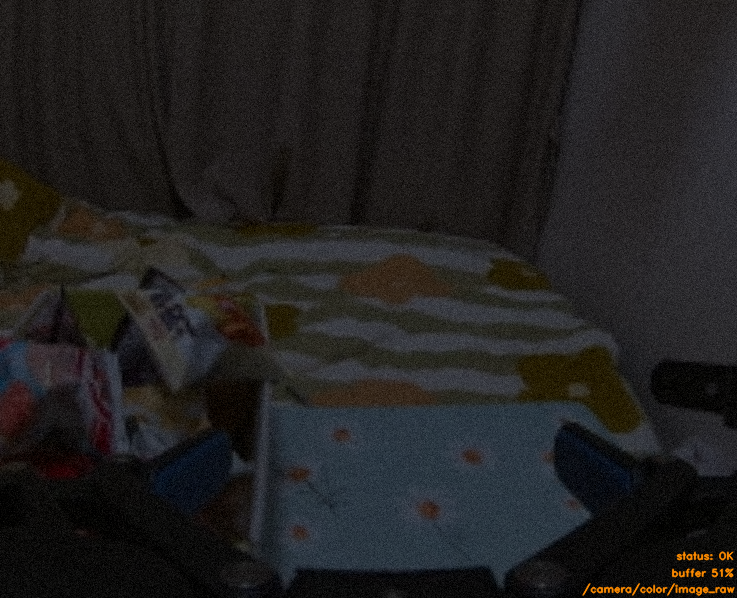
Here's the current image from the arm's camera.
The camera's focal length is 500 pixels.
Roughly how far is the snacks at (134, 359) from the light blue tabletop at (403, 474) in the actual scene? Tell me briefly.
Estimated: 28 centimeters.
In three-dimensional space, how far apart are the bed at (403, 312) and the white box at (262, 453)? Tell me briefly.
About 80 centimeters, straight-line.
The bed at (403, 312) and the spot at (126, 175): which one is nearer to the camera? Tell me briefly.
The bed at (403, 312), I think.
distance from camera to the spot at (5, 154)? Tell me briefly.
Around 128 centimeters.
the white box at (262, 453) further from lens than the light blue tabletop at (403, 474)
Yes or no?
No.
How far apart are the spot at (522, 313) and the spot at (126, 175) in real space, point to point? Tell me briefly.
Straight line: 126 centimeters.
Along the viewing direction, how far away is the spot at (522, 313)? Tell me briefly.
That's 117 centimeters.
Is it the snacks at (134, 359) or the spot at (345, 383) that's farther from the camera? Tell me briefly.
The spot at (345, 383) is the more distant one.
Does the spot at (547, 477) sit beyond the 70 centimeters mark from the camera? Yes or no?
No.
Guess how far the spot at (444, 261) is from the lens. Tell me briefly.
Somewhere near 135 centimeters.
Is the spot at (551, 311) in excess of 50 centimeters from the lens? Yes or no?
Yes.
